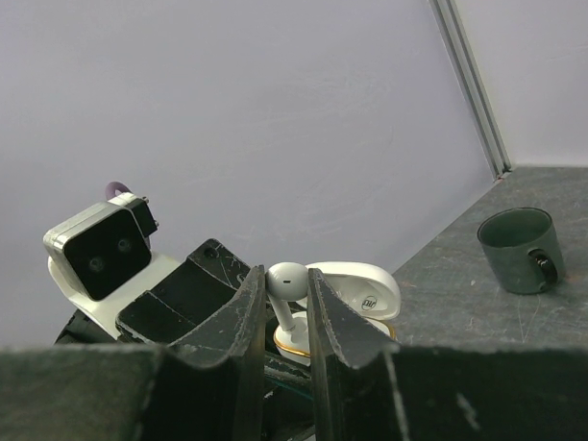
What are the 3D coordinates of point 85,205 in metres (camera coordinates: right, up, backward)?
(-0.309, 0.023, -0.555)

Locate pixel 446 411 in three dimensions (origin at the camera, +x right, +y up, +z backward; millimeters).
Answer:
(12, -16, -30)

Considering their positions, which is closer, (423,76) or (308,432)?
(308,432)

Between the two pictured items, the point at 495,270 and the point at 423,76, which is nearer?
the point at 495,270

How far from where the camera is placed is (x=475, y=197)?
2.783 feet

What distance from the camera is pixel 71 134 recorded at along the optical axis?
1.749 feet

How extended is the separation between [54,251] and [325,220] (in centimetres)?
55.6

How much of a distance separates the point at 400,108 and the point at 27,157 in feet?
2.08

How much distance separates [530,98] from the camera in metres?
0.71

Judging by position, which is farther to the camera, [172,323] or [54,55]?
[54,55]

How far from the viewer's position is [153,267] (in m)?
0.22

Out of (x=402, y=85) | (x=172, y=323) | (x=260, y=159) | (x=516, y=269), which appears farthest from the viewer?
(x=402, y=85)

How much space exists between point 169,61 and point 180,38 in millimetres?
39

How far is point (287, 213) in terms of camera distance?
684mm

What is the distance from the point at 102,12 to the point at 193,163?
242mm

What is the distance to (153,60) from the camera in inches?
22.02

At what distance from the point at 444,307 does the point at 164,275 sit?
0.46 m

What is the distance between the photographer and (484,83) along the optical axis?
0.77 m

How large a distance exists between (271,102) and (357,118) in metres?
0.17

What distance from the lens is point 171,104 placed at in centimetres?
57.9

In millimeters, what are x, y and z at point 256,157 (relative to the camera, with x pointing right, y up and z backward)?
(-65, 108, -645)

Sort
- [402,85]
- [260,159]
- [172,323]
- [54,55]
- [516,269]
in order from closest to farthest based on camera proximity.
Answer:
[172,323] → [516,269] → [54,55] → [260,159] → [402,85]

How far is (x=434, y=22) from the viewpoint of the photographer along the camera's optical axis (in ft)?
2.43
